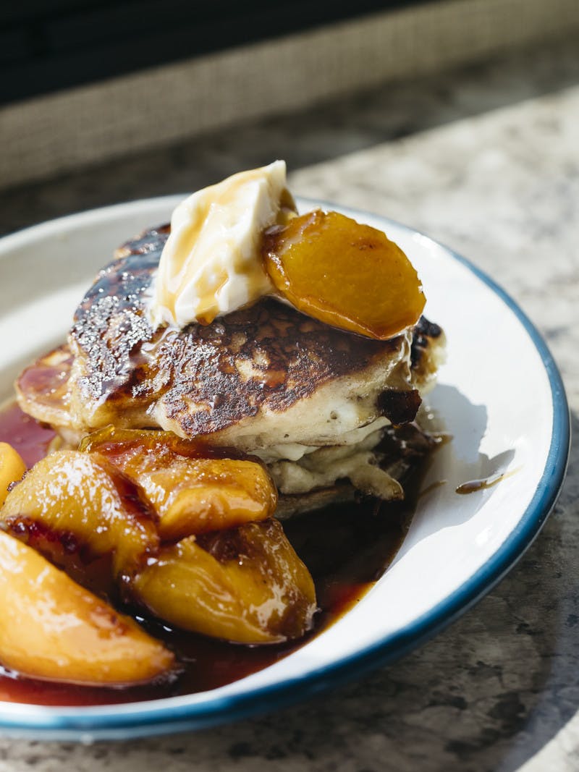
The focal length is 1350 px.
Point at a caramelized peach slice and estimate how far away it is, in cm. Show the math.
Pixel: (187, 481)
Edges: (85, 439), (271, 515)
Span in the image = √((271 − 85)² + (515 − 439)²) = 201 px
Physical span ≈ 5.0 cm
Distance from the camera = focal length × physical span ÷ span in the image = 1350 × 5.0 ÷ 201 = 33.6 cm
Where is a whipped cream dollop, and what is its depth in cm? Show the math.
Pixel: (218, 247)
Edges: (158, 325), (280, 160)
Span in the image = √((280 − 158)² + (325 − 160)²) = 205 px
Physical span ≈ 5.7 cm
Distance from the camera = focal length × physical span ÷ span in the image = 1350 × 5.7 ÷ 205 = 37.5 cm
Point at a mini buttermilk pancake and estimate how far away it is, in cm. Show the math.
Pixel: (236, 380)
Edges: (45, 356), (415, 414)
Span in the image = √((415 − 45)² + (414 − 356)²) = 375 px
Physical span ≈ 10.3 cm
Distance from the camera = focal length × physical span ÷ span in the image = 1350 × 10.3 ÷ 375 = 37.1 cm
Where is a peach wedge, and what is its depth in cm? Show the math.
Pixel: (344, 275)
Edges: (265, 234), (420, 313)
Span in the image = √((420 − 265)² + (313 − 234)²) = 174 px
Physical span ≈ 4.6 cm
Distance from the camera = focal length × physical span ÷ span in the image = 1350 × 4.6 ÷ 174 = 35.7 cm
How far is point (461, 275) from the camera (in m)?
0.435
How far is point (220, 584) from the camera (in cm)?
32.8
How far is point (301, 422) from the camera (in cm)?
36.0
